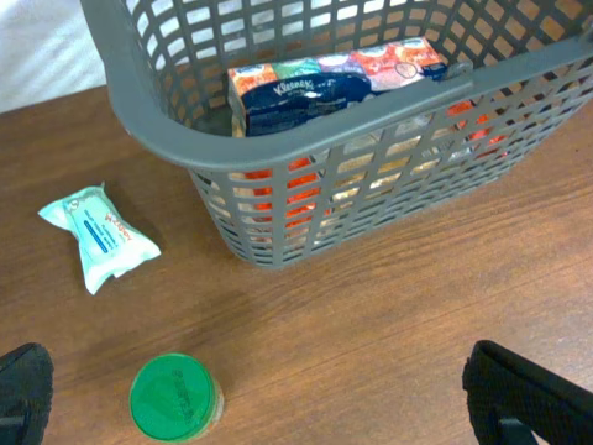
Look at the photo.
[request] What's the distance from my viewpoint to pixel <126, 276>, in centimetres? Don't use digits.
[reply] Forty-five centimetres.
[request] How much deeper does pixel <109, 126> sit in the image than pixel <41, 401>, in centimetres? Don't use digits.
[reply] Forty-eight centimetres.
[request] What's the z-distance of pixel <145, 336> from the camera, in centimetres? Don't use digits.
[reply] Forty-one centimetres.
[request] How far does the camera sit from pixel <252, 289>, in centimetres? Don't use digits.
[reply] Forty-four centimetres.
[request] Please compute the straight-line distance between pixel <41, 401> and pixel <126, 276>. I need it in centimetres. Don't use digits.
[reply] Forty centimetres.
